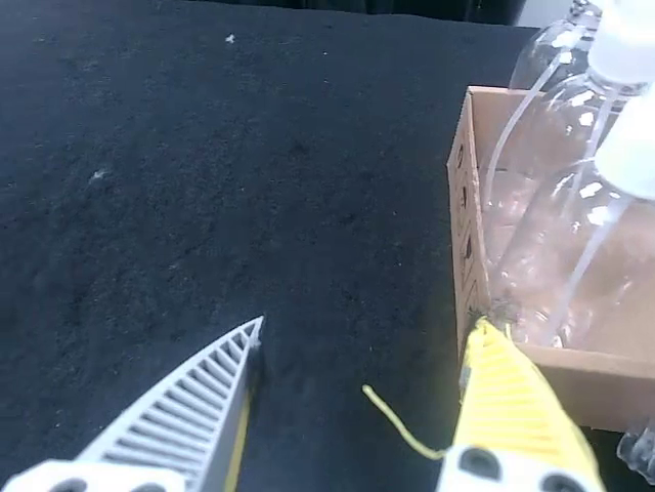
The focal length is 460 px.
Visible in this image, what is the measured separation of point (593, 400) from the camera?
160mm

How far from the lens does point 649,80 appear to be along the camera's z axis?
142 mm

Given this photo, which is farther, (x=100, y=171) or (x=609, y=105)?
(x=100, y=171)

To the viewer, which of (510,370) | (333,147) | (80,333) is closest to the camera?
(510,370)

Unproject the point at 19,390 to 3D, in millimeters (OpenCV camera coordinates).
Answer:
(-117, 59, 185)

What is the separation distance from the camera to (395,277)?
0.22m

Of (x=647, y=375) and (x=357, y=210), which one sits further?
(x=357, y=210)

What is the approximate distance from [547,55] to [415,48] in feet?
0.47

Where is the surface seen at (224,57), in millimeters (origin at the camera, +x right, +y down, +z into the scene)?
(-63, -126, 323)

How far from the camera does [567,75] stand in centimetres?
18.8

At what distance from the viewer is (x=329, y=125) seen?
0.28m

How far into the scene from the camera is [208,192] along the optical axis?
9.72 inches

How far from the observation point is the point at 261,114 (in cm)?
28.6

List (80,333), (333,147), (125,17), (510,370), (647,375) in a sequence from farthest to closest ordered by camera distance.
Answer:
(125,17), (333,147), (80,333), (647,375), (510,370)

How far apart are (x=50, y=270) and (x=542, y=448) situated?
214mm

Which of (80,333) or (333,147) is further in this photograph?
(333,147)

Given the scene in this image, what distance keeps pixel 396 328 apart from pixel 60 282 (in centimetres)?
15.4

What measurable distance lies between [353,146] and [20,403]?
20.0cm

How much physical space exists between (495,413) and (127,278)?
174mm

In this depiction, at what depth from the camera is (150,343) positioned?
19.7cm

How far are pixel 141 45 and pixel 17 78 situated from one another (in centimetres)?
8.5

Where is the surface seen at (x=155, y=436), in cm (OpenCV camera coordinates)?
(-2.9, 3.5, 8.4)

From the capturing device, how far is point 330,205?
0.24 m
